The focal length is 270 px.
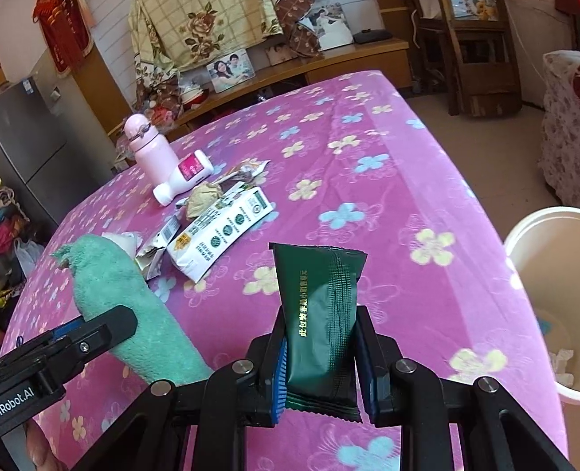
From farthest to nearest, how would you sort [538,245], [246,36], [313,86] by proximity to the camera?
[246,36] > [313,86] > [538,245]

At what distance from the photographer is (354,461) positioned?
0.390ft

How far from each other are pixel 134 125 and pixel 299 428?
1.603 feet

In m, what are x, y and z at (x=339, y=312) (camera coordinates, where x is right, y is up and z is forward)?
(0.020, -0.031, 0.107)

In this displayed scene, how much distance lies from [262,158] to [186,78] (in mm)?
1427

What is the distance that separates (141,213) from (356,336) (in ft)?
1.714

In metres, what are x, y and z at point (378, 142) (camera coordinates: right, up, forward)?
(0.117, 0.127, 0.341)

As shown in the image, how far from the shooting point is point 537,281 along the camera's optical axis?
0.321 m

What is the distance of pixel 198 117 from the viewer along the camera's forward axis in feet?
4.708

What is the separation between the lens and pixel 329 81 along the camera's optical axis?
0.641m

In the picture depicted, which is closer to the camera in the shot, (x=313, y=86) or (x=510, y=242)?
(x=510, y=242)

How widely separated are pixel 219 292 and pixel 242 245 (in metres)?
0.061

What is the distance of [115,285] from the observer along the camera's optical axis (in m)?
0.140

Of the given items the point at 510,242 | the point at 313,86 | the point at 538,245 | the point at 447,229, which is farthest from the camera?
the point at 313,86

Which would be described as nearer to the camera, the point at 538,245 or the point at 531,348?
the point at 531,348

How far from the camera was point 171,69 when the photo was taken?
52.65 inches

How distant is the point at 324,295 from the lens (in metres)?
0.111

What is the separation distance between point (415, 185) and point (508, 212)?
27.12 inches

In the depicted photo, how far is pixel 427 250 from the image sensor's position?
0.201 metres

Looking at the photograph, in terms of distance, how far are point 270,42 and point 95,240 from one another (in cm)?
164.4

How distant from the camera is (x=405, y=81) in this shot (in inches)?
46.83

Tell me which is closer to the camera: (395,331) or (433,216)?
(395,331)

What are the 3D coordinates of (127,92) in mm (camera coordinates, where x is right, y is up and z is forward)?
(-1185, 1021, 1505)
